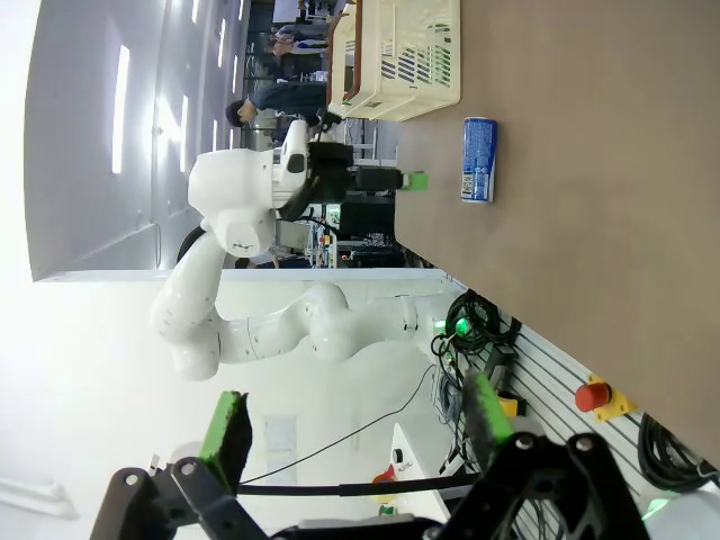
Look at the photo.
Operator: Depth to the point at (340, 380), please. In m, please.
Robot: 1.99
Operator: What is the depth value of the can near (480, 161) in m?
Robot: 0.59
Operator: Along the viewing direction, how far away is the point at (404, 394) in m?
Robot: 2.11
Operator: Can you tell how far the point at (376, 142) is from the camera in m?
Robot: 4.70
Operator: From where this photo was taken, how far away is the point at (81, 25) in m?
Robot: 1.85
Operator: How far back from the lens is the point at (407, 393) in m?
Robot: 2.11
Operator: depth check: the point at (269, 450) beyond the point at (640, 324)?
Robot: yep
Operator: Checking: how far is the can near (480, 161) from the point at (376, 142) in m?
Robot: 4.35
